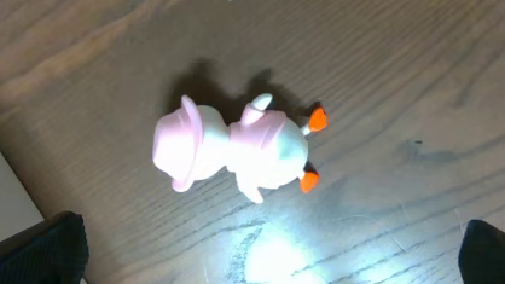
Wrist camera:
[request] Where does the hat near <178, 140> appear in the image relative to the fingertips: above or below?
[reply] The hat near <178, 140> appears above the fingertips in the image.
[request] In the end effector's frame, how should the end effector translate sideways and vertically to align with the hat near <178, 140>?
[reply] Go 2.3 in to the left and 2.2 in down.
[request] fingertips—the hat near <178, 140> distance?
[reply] 6.7 in, roughly.
